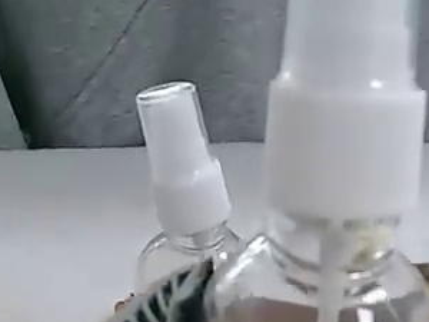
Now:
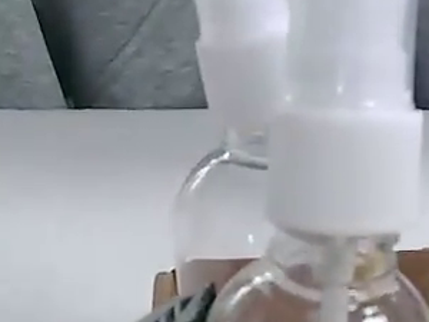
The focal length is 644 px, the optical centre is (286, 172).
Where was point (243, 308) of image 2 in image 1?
moved
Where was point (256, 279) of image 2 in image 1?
moved
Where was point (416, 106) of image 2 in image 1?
hidden
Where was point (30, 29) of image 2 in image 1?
out of view
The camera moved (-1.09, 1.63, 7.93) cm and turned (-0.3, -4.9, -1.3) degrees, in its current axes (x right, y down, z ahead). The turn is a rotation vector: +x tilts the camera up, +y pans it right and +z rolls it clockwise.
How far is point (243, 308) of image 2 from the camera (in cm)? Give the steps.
Same point in image 1: it moved, so can't triangulate
Estimated depth ≈ 11.1 cm
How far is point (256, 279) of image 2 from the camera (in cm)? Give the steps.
Same point in image 1: it moved, so can't triangulate
Estimated depth ≈ 11.1 cm
